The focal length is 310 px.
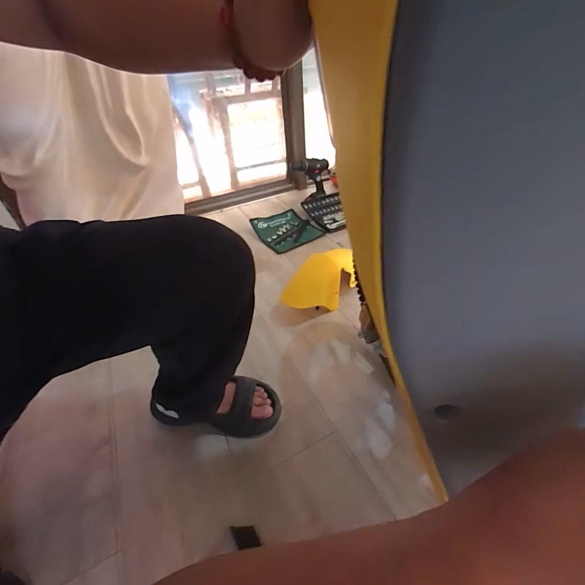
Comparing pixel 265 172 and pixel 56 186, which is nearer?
pixel 56 186

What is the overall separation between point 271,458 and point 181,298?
14.36 inches

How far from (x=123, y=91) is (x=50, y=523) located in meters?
0.846

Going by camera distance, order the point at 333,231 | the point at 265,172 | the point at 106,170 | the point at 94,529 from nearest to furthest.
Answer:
the point at 94,529, the point at 106,170, the point at 333,231, the point at 265,172

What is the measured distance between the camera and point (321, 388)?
26.92 inches

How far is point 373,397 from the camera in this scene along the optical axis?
2.163 feet

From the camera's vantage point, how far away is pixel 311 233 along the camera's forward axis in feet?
3.951

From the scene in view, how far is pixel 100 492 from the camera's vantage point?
0.556 metres

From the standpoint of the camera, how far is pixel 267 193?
60.09 inches

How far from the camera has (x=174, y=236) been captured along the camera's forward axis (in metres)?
0.370

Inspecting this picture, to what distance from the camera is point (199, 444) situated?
24.33 inches

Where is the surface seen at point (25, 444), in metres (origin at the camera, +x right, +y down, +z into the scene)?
(-0.549, 0.312, 0.640)

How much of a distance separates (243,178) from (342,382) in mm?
1355

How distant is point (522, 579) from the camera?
0.349 ft

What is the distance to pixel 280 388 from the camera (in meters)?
0.692

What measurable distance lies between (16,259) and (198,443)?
1.470ft

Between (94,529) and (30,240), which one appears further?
(94,529)

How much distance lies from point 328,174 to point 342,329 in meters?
1.058

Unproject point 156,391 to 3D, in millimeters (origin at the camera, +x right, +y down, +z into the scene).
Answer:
(-262, 192, 601)

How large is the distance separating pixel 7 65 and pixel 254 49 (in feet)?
2.125

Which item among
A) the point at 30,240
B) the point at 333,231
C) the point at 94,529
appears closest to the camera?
the point at 30,240

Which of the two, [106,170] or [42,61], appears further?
[106,170]

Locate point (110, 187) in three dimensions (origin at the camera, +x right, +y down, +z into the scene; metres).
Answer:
(-0.437, -0.253, 0.746)
